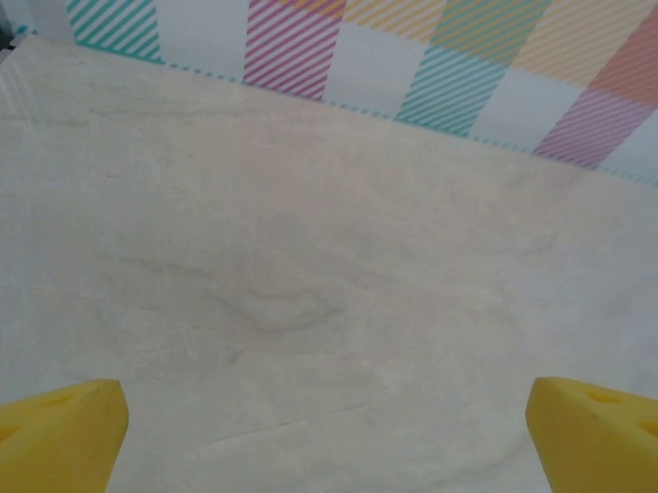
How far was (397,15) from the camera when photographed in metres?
0.375

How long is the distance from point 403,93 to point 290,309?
28.2cm

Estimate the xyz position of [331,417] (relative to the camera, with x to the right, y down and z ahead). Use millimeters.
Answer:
(5, 107, 254)

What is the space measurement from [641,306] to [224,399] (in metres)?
0.376

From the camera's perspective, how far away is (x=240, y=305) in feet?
0.928

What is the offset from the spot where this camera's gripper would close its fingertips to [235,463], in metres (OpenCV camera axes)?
(-0.050, 0.088, 0.135)

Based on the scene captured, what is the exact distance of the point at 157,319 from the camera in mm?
264

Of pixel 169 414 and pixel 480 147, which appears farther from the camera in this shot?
pixel 480 147

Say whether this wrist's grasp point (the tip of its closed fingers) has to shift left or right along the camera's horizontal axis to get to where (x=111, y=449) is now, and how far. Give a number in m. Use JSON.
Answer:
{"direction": "left", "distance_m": 0.047}

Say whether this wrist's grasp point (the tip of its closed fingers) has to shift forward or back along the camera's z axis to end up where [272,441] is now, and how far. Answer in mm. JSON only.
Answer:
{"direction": "forward", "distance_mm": 146}

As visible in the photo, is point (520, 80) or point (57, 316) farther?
point (520, 80)

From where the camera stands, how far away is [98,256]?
279 millimetres

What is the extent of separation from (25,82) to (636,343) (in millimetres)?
582

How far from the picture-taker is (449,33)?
38.3cm

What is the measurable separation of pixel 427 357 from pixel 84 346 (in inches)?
8.93

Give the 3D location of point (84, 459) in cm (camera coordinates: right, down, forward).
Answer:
(-4.7, 4.2, 7.9)

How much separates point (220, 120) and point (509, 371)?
330 millimetres

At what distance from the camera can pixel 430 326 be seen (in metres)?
0.307

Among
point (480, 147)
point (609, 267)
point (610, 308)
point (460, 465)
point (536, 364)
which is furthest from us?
point (480, 147)

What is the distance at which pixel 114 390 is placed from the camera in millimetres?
90

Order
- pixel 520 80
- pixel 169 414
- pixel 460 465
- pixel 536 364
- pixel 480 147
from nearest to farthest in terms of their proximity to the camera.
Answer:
1. pixel 169 414
2. pixel 460 465
3. pixel 536 364
4. pixel 520 80
5. pixel 480 147

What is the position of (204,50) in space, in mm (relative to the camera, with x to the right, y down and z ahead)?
(-124, -205, 416)

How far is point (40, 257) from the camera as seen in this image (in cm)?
27.0

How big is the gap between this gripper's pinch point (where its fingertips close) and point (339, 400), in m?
0.180

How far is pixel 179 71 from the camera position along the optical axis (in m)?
0.412

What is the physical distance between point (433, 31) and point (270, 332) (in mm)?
319

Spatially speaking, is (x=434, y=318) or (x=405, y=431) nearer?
(x=405, y=431)
